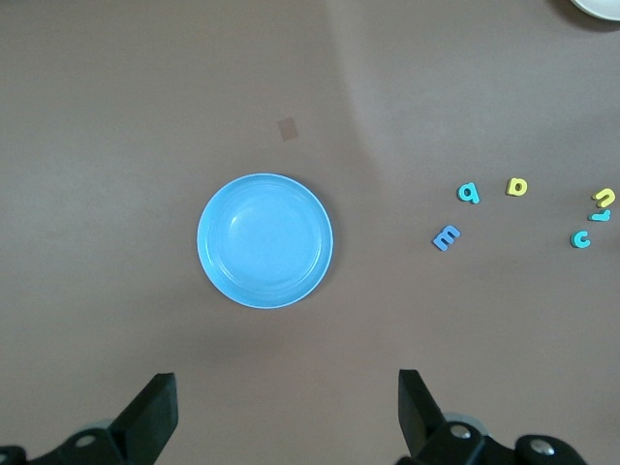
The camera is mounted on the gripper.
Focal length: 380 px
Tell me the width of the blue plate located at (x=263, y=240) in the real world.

Around 199 millimeters.

